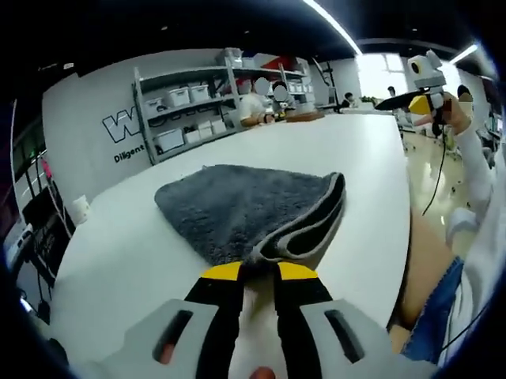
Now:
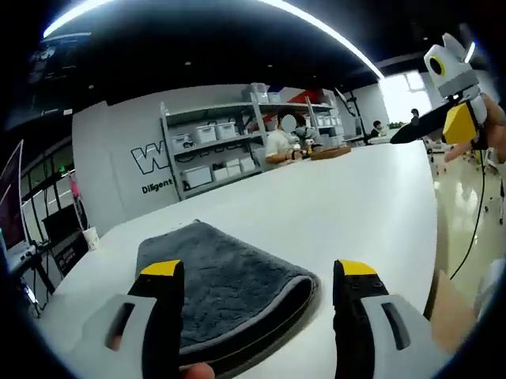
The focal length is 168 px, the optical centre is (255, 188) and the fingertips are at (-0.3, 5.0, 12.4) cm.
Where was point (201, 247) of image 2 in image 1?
[238, 177]
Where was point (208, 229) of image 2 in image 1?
[230, 166]
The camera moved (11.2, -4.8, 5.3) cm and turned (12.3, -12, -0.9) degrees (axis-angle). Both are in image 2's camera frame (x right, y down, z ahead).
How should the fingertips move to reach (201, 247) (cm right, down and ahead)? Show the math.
Same point in image 1: (238, 177)
Lens distortion: small
With the camera's turn undone = (238, 177) rotated by (-12.3, 12, 0.9) degrees = (273, 213)
Shift in x = 273 - 201 = 72 px
Pixels from centre = 273 - 255 = 18 px
Depth = (focal length * move right - pixels from centre * move ahead) / shift = (168 * 11.2 - 18 * 5.3) / 72 = (1881.6 - 95.4) / 72 = 1786.2 / 72 = 24.8 cm
Right of the camera ~ -8.8 cm
Down from the camera ~ 9.4 cm
From the fingertips = (right, down, depth) - fingertips = (-8.8, 9.4, 24.8) - (-0.3, 5.0, 12.4) = (-8.5, 4.4, 12.4) cm
Between the fingers? no
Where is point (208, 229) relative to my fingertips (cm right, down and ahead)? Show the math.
Same point in image 1: (230, 166)
Lens distortion: small
With the camera's turn undone = (230, 166) rotated by (-12.3, 12, 0.9) degrees = (266, 202)
Shift in x = 266 - 208 = 58 px
Pixels from centre = 266 - 255 = 11 px
Depth = (focal length * move right - pixels from centre * move ahead) / shift = (168 * 11.2 - 11 * 5.3) / 58 = (1881.6 - 58.3) / 58 = 1823.3 / 58 = 31.4 cm
Right of the camera ~ -9.4 cm
Down from the camera ~ 8.0 cm
From the fingertips = (right, down, depth) - fingertips = (-9.4, 8.0, 31.4) - (-0.3, 5.0, 12.4) = (-9.1, 3.0, 19.0) cm
Between the fingers? no
